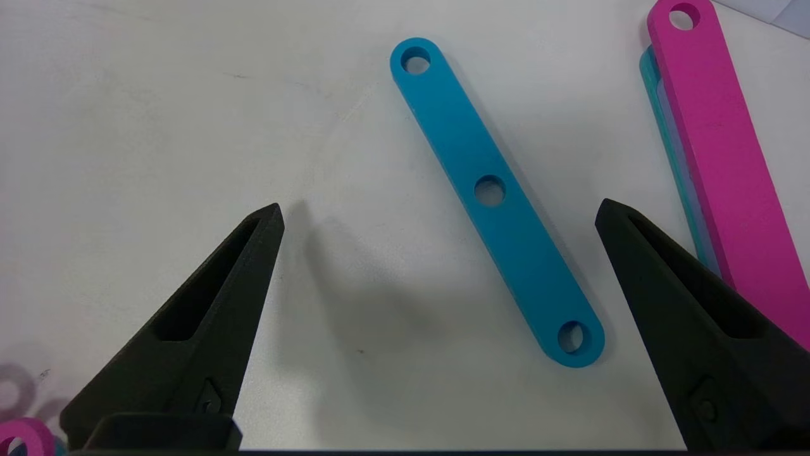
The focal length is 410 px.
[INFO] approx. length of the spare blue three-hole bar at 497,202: 5 inches
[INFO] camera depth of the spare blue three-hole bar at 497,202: 5 inches
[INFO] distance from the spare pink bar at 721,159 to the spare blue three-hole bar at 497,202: 3 inches
